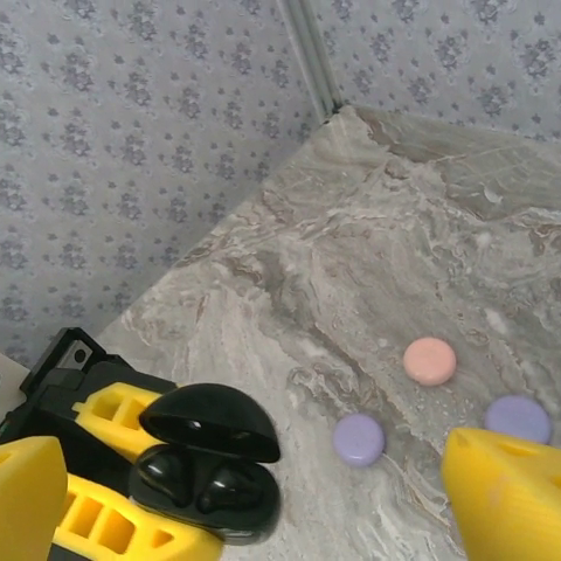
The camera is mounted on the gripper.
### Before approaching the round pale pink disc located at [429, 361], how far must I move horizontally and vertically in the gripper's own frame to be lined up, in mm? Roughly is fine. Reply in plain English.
You'd move 177 mm to the right and 189 mm down.

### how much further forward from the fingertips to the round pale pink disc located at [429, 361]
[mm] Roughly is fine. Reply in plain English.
I'd say 299 mm.

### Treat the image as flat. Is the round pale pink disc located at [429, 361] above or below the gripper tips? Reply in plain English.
The round pale pink disc located at [429, 361] appears above the gripper tips in the image.

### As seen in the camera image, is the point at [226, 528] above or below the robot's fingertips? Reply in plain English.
In the camera image, the point at [226, 528] is below the robot's fingertips.

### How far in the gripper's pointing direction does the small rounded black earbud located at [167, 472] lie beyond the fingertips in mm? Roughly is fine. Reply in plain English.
Still 30 mm.

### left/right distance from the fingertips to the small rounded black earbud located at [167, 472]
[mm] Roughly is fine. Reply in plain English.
It's 25 mm to the left.

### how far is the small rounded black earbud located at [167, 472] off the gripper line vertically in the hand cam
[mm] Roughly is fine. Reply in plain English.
Estimate: 39 mm down.

